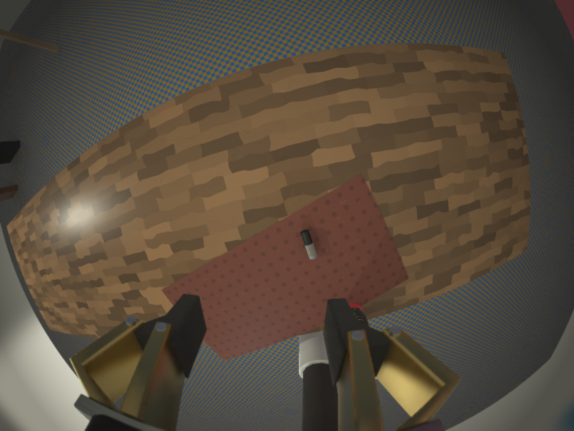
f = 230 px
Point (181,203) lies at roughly 14.9 in from the camera.
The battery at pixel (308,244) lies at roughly 14.6 in from the camera.
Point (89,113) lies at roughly 44.5 in from the camera.
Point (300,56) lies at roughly 12.4 in from the camera.
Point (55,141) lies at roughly 46.5 in from the camera.
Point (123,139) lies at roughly 14.0 in from the camera.
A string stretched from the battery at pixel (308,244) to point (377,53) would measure 14.0 in.
